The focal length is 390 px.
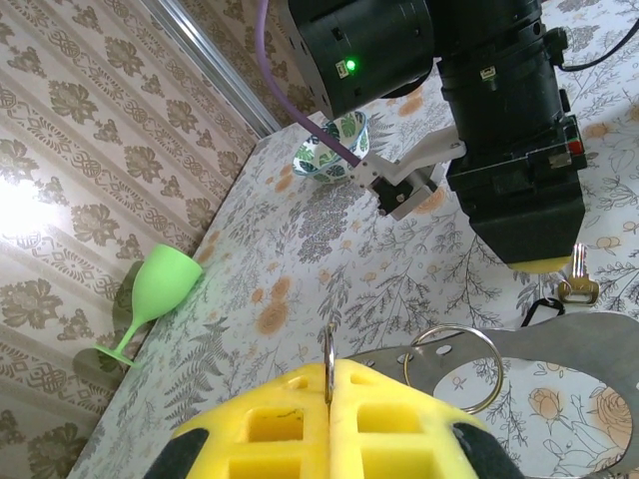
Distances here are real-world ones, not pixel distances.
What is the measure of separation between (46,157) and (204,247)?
0.880 feet

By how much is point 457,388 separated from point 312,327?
167mm

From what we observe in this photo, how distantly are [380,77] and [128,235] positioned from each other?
0.565 m

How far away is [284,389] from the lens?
0.076m

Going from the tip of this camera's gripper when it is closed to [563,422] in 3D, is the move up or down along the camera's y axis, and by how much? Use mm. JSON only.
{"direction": "down", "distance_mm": 73}

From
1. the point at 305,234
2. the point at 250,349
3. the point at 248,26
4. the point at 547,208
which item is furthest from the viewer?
the point at 248,26

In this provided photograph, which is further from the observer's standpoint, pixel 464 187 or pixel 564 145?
pixel 464 187

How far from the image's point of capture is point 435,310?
32.8cm

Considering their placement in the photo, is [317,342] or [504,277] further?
[317,342]

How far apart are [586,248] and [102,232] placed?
623 millimetres

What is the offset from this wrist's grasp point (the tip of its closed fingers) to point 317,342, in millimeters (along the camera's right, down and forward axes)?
(-8, 67, 291)

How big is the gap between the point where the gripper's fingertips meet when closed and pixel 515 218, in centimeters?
17.0

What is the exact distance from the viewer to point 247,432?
0.068 meters

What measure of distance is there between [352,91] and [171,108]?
2.144ft

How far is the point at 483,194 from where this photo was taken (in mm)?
223

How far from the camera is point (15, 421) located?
0.476m

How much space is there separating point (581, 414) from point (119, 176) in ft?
2.196

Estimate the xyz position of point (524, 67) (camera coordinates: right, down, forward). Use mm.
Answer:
(99, -85, 189)

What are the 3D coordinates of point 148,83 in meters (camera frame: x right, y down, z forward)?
(-0.321, -0.288, 0.709)

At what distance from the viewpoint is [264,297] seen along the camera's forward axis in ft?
1.597

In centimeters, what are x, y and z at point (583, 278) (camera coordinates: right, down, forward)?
(18.2, 2.7, 26.9)

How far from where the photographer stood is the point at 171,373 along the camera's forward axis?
0.502m

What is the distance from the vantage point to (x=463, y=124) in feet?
0.708

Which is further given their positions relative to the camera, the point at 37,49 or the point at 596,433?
the point at 37,49

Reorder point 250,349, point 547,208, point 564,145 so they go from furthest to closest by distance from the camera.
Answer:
point 250,349, point 547,208, point 564,145

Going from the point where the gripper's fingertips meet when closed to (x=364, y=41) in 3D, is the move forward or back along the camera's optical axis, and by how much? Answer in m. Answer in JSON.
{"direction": "forward", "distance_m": 0.082}

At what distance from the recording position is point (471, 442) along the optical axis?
0.058m
